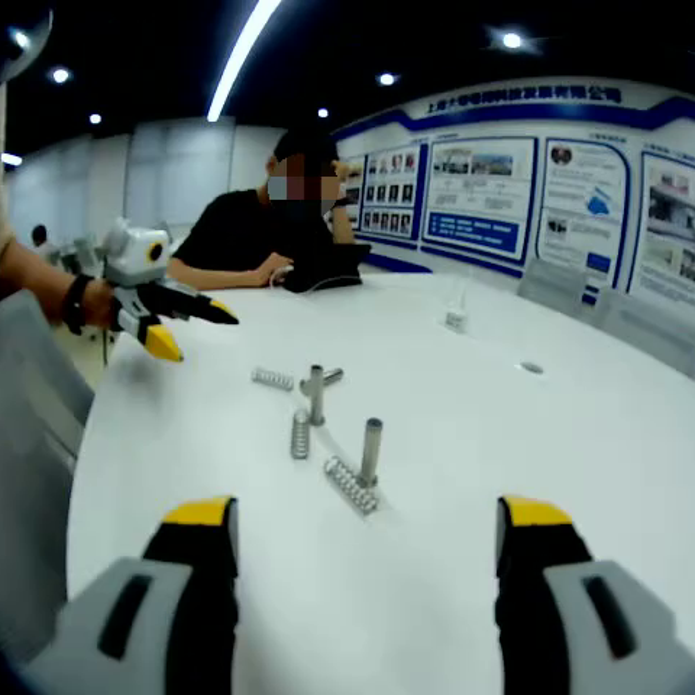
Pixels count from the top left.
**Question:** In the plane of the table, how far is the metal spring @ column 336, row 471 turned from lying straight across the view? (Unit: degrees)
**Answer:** 54

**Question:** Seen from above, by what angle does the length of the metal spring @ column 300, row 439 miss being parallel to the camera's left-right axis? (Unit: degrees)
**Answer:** 84

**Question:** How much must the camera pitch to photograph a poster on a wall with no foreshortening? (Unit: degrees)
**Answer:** 24

